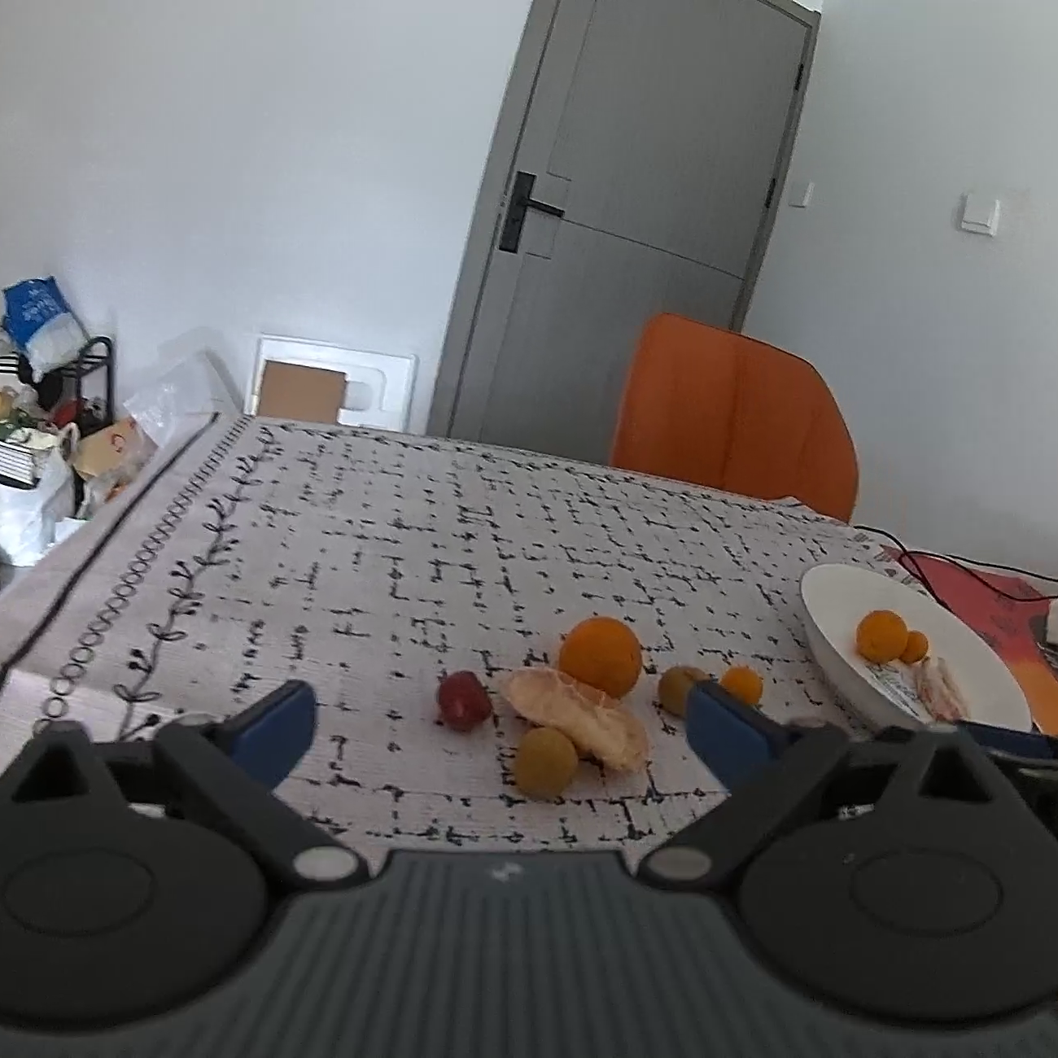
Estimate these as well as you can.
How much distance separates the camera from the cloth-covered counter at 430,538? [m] 0.382 m.
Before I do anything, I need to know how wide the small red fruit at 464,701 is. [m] 0.023 m.
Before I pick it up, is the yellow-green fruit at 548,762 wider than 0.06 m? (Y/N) N.
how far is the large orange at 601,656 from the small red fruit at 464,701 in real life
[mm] 67 mm.
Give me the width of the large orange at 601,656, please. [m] 0.041 m.
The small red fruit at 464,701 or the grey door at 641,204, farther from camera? The grey door.
